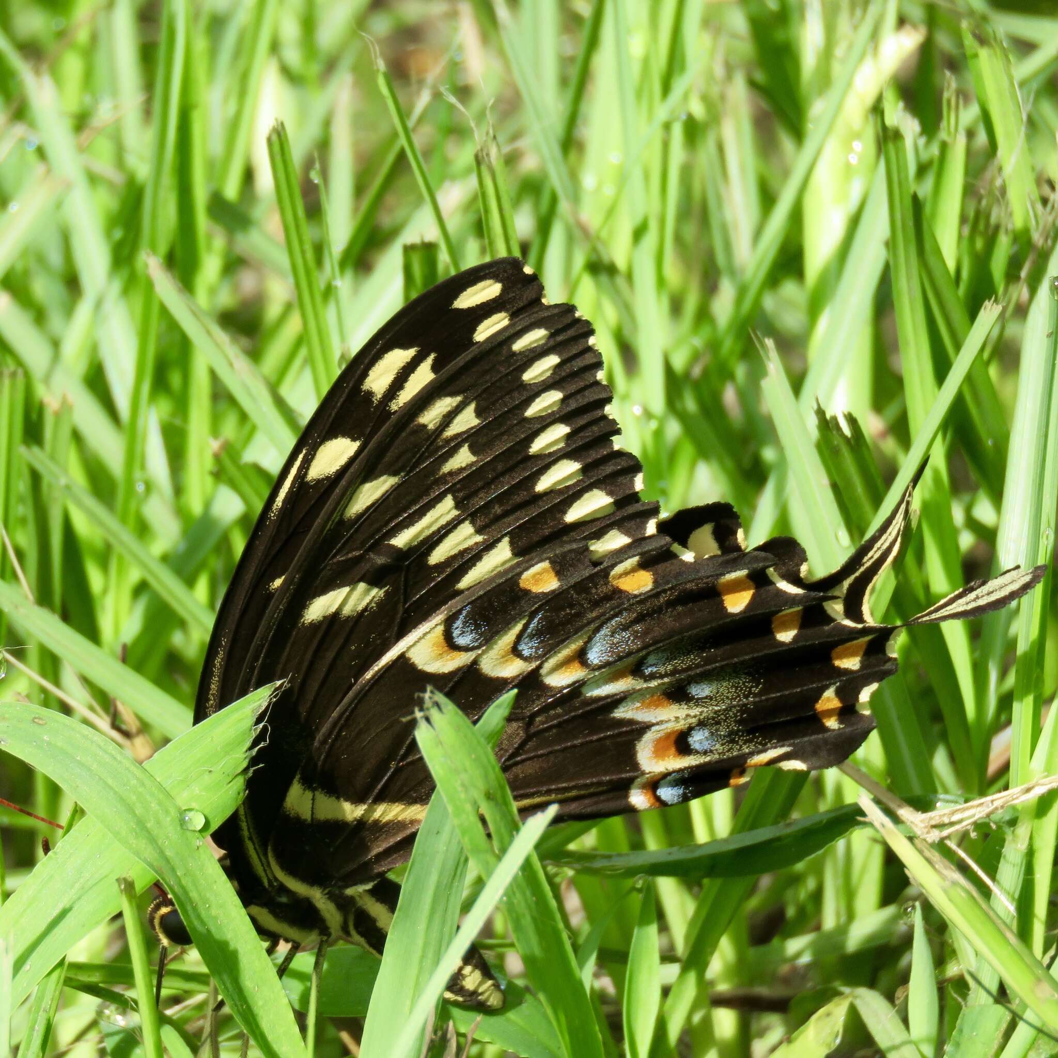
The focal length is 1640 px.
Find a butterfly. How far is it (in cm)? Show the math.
Position in the image: (501, 600)
Opposite edges: (203, 682), (1041, 568)
Size in the image = √((1041 - 203)² + (682 - 568)²) = 846 px
True size ≈ 6.5 cm
Depth = focal length · true size / size in the image = 1640 · 6.5 / 846 = 12.6 cm
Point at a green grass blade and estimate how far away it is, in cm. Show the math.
Position in the image: (301, 261)
Opposite edges: (276, 122), (323, 394)
Size in the image = √((323 - 276)² + (394 - 122)²) = 276 px
True size ≈ 2.3 cm
Depth = focal length · true size / size in the image = 1640 · 2.3 / 276 = 13.7 cm
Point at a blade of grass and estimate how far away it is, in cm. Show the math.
Position in the image: (937, 466)
Opposite edges: (885, 122), (969, 788)
Size in the image = √((969 - 885)² + (788 - 122)²) = 671 px
True size ≈ 5.2 cm
Depth = focal length · true size / size in the image = 1640 · 5.2 / 671 = 12.7 cm
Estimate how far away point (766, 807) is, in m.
0.12
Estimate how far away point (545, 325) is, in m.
0.13
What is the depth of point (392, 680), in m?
0.12
